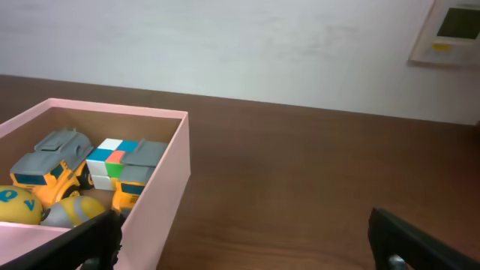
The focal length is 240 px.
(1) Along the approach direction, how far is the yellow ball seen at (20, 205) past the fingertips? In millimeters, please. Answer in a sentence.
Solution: The fingertips would draw even with the yellow ball seen at (20, 205) after a forward move of 99 millimeters.
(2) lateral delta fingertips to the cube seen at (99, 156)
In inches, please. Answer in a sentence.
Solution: The left/right gap between the gripper fingers and the cube seen at (99, 156) measures 7.0 inches to the left.
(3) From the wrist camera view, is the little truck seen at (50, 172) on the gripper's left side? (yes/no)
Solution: Yes
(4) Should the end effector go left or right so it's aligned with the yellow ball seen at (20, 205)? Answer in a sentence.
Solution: Compared with the jaws, the yellow ball seen at (20, 205) is off to the left.
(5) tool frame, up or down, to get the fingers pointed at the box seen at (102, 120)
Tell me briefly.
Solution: Move down.
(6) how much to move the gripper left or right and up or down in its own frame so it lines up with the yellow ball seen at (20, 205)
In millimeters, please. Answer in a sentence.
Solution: The gripper should go 197 millimeters to the left and 78 millimeters down.
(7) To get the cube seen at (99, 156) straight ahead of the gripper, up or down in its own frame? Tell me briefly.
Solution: Shift down.
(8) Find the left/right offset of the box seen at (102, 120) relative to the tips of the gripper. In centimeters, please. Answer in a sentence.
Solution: Laterally, the box seen at (102, 120) lies away from the gripper tips by 18.7 centimeters to the left.
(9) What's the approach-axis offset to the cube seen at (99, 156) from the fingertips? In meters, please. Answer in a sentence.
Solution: In the pointing direction, the distance still to close between the jaws and the cube seen at (99, 156) is 0.195 meters.
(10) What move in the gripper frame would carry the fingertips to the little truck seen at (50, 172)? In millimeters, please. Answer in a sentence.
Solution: Shift 205 millimeters to the left, 76 millimeters down and 148 millimeters forward.
